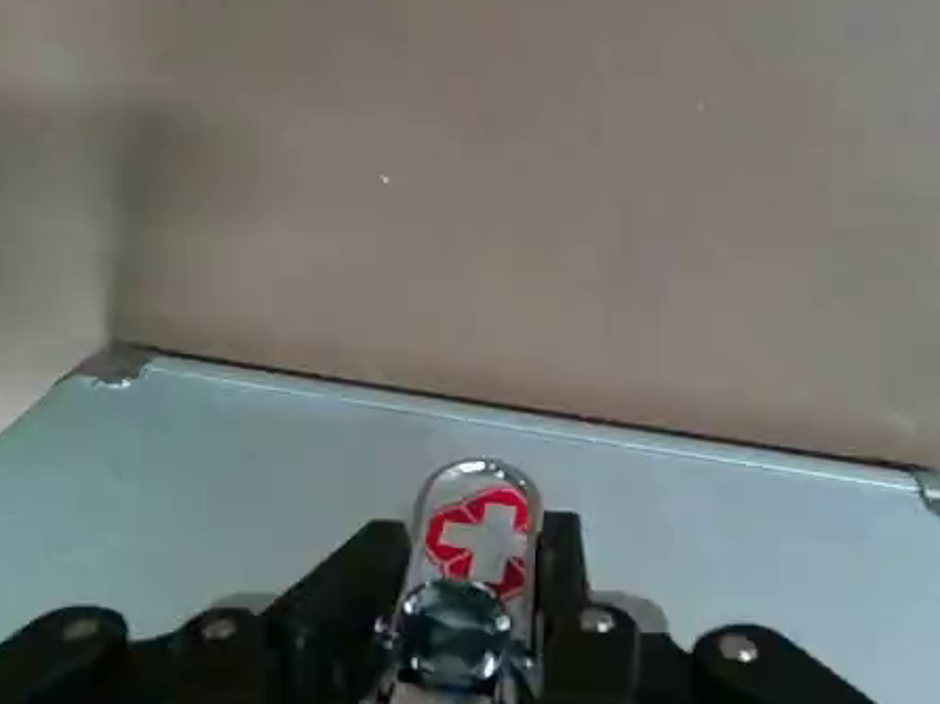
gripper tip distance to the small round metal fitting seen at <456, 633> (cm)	2.7
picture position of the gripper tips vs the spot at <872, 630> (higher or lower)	higher
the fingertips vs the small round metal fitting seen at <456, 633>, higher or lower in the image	higher
